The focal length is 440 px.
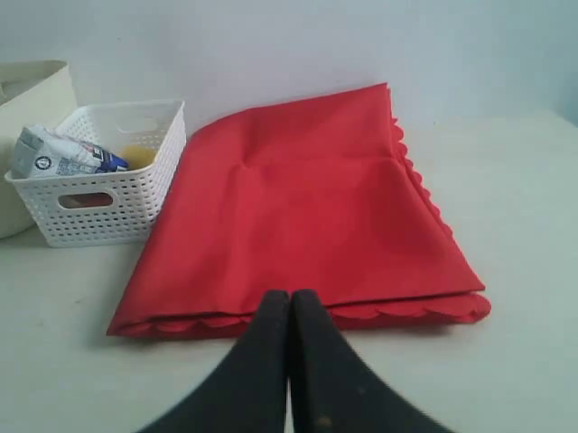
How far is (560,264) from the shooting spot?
1.328 feet

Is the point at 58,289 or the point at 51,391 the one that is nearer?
the point at 51,391

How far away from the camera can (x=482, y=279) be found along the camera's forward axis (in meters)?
0.396

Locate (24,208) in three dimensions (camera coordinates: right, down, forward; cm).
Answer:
(-29.0, 1.1, 49.8)

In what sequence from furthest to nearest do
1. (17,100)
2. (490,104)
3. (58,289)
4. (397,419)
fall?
1. (490,104)
2. (17,100)
3. (58,289)
4. (397,419)

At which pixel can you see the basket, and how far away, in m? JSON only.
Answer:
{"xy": [99, 207], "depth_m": 0.453}

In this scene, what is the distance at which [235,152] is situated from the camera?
1.958ft

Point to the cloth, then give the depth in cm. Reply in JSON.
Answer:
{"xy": [307, 207], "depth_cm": 49.0}

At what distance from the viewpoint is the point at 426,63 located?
0.647 m

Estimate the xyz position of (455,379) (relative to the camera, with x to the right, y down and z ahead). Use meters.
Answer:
(0.117, 0.126, 0.313)

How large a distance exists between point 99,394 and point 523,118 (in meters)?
0.672

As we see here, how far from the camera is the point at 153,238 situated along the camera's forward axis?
1.411 ft

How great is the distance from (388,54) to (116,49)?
0.382 m

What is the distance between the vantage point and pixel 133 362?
341 millimetres

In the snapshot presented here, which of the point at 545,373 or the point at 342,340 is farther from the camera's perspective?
the point at 545,373

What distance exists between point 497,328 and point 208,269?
0.786ft

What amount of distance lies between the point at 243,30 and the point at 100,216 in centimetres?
32.2

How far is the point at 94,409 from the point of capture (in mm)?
309

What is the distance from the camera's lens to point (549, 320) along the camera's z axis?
0.351 m
